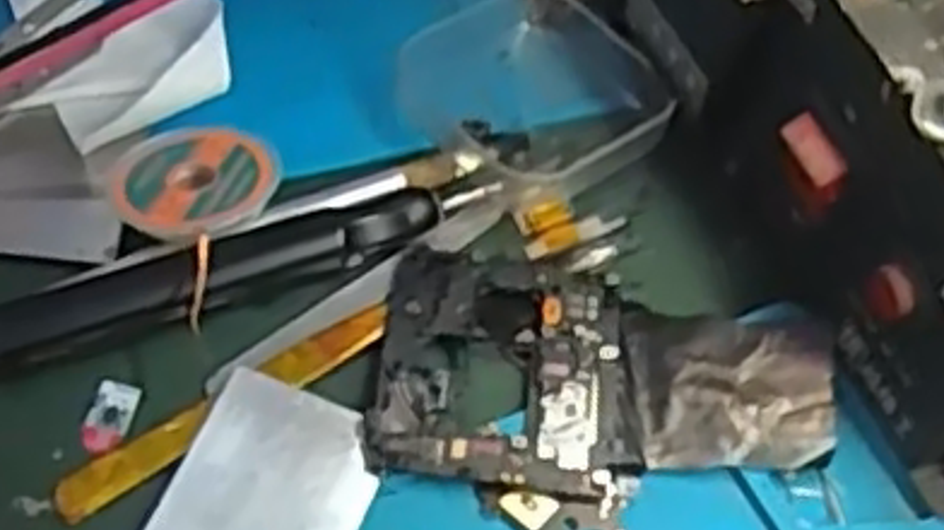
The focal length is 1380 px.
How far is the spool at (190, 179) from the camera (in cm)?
36.7
